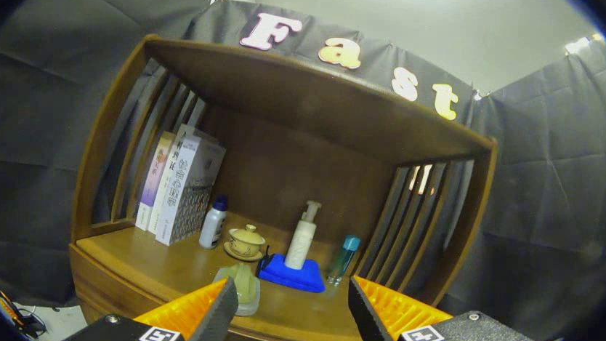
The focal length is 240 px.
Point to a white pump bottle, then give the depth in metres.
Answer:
(302,236), 0.490 metres

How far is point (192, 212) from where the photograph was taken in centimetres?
46.7

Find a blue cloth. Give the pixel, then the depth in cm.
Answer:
[293, 276], 41.5 cm

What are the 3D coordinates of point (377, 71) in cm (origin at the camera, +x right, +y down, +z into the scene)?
(40.3, -61.0, 113.7)

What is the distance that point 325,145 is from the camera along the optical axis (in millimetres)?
595

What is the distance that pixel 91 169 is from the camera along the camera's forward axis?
0.775 feet

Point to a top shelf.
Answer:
[314,94]

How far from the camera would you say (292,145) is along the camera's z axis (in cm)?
59.0

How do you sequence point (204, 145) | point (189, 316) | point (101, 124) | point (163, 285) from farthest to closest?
point (204, 145) > point (163, 285) > point (101, 124) > point (189, 316)

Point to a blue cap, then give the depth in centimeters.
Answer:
(220, 203), 45.9 centimeters

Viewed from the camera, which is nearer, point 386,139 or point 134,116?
point 386,139

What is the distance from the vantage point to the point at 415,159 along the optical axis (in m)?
0.498

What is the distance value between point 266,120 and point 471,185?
0.483 metres

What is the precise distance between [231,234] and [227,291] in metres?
0.358

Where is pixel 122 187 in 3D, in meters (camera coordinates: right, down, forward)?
(-0.316, 0.031, 0.330)

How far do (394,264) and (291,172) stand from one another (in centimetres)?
34.2

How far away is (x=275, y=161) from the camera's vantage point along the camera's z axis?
1.920ft

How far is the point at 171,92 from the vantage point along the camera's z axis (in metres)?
0.375

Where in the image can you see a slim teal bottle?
(344, 259)

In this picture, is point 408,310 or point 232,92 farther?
point 232,92

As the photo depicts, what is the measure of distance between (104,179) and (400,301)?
1019mm

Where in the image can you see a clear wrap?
(242, 287)

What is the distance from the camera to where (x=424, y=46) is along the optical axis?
1289 millimetres
